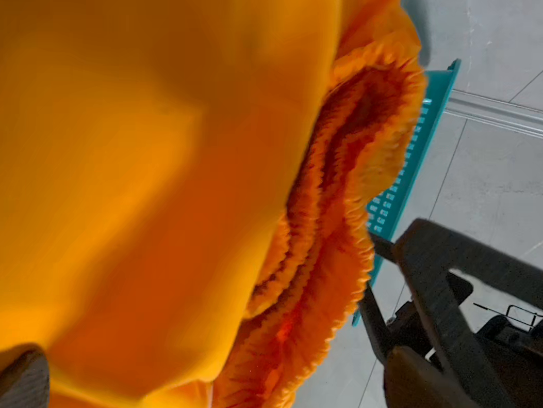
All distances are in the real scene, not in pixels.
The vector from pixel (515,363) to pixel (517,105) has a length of 662 millimetres.
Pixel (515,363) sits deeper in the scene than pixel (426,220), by 52 millimetres.
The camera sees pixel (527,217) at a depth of 714 millimetres.
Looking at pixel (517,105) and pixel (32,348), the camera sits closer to pixel (32,348).
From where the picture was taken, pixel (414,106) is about 137 millimetres away.
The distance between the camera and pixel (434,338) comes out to 120 millimetres.
